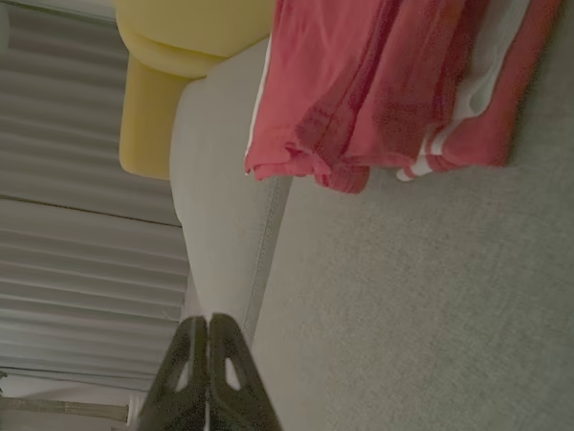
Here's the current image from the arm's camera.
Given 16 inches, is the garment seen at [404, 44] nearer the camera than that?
Yes.
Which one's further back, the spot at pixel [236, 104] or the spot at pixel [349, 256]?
The spot at pixel [236, 104].
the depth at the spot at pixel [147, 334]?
158.7 inches.
